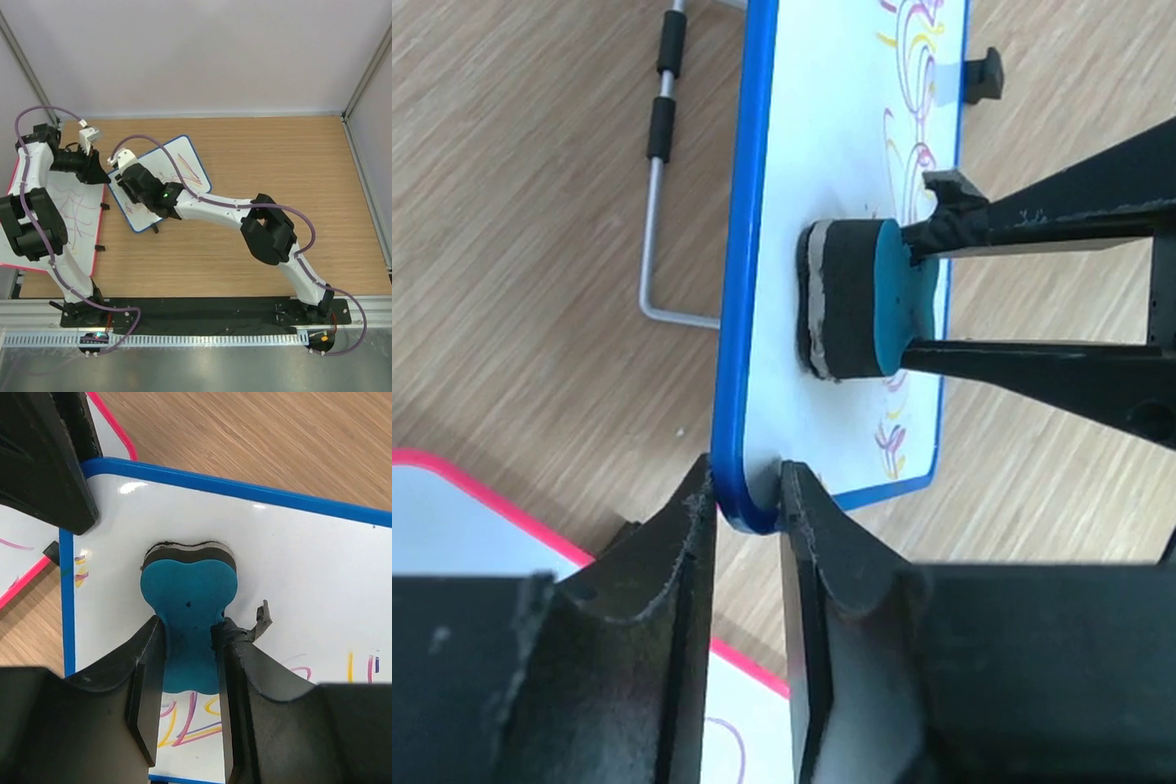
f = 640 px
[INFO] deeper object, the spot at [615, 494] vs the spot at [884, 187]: spot at [615, 494]
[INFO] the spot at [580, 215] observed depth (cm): 27.2
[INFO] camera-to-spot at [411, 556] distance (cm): 20.9
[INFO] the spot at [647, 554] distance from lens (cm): 8.8
